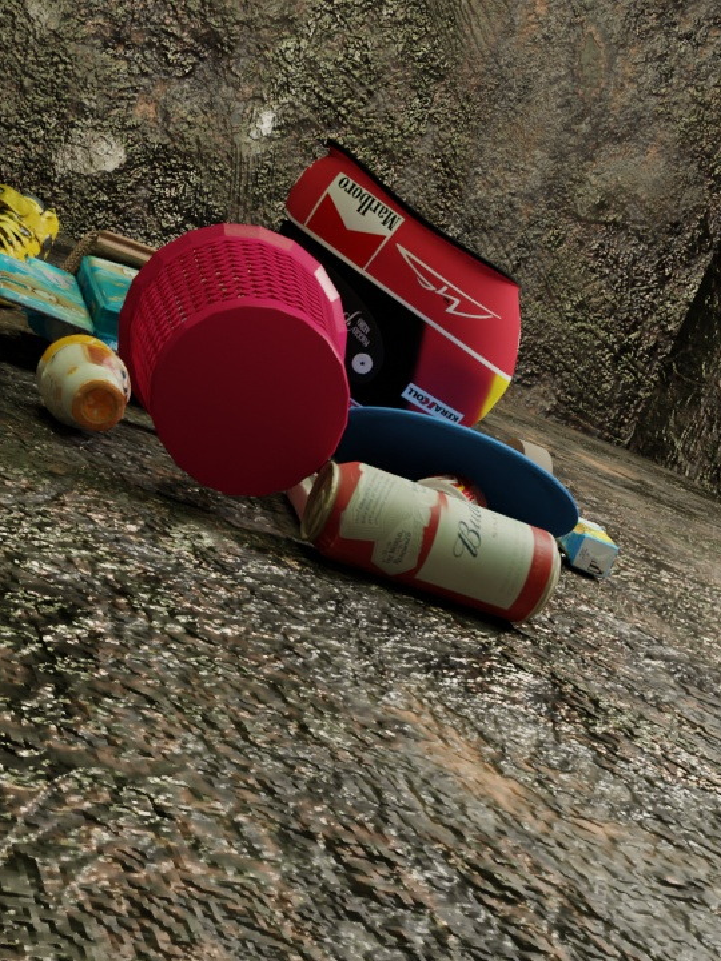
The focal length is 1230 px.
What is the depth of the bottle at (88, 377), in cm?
87.2
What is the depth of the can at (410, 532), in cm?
81.8
